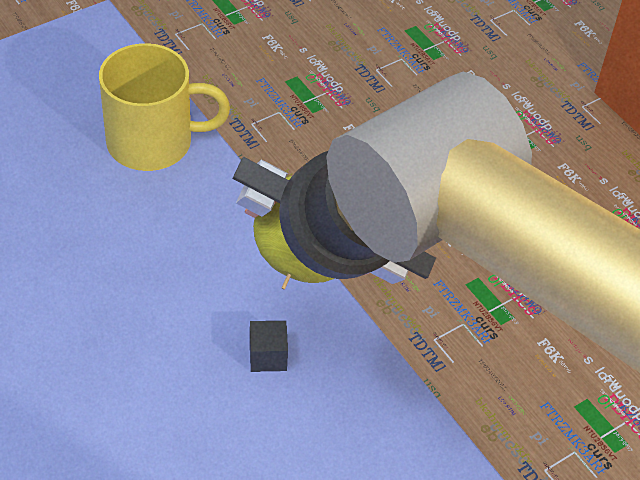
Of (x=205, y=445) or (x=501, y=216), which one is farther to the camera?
(x=205, y=445)

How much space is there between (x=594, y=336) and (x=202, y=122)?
0.711 meters

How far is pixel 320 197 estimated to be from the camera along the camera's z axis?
28.31 inches

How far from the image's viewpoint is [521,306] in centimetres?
201.1

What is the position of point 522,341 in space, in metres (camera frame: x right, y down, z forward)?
(0.304, 0.153, 1.970)

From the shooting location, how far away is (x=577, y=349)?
1.966 metres

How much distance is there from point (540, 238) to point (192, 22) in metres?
1.867

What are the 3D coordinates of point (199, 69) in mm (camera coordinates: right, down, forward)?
(-211, -299, 2297)

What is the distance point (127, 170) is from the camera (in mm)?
1215

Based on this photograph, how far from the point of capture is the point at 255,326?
1076 mm

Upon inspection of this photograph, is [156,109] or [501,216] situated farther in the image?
[156,109]

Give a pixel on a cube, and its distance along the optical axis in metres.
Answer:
[268,346], 1.064 metres

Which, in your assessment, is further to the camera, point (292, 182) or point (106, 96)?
point (106, 96)

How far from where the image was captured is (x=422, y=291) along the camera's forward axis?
2.019 m

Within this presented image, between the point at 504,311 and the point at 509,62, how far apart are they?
55.4 cm

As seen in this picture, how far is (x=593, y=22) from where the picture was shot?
2.431m

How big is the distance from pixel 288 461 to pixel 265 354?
0.090 metres

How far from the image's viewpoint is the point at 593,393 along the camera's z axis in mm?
1918
